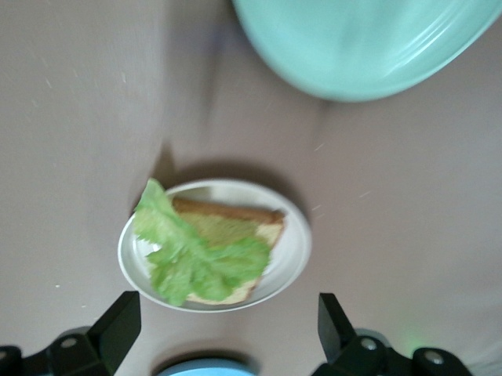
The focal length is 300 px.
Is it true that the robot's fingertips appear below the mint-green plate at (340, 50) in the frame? Yes.
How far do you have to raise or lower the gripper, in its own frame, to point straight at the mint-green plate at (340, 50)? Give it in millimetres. It's 157 mm up in the gripper's frame.
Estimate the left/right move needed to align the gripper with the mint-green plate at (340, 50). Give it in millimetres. Maybe 78 mm right.
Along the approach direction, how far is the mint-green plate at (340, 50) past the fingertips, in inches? 3.3 in along the approach axis.
